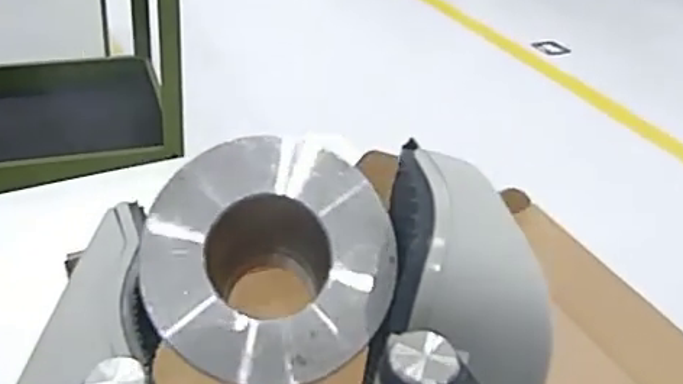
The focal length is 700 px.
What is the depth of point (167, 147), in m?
0.985
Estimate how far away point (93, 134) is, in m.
1.088
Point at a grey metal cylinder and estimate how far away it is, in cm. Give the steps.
Position in the image: (262, 202)
Endpoints: (165, 185), (369, 338)
Size in pixels = √((369 - 165)² + (338 - 185)²) = 255 px
Real size ≈ 4.1 cm
Distance from the camera = focal length · real size / size in pixels = 700 · 4.1 / 255 = 11.3 cm
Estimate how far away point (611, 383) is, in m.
0.510
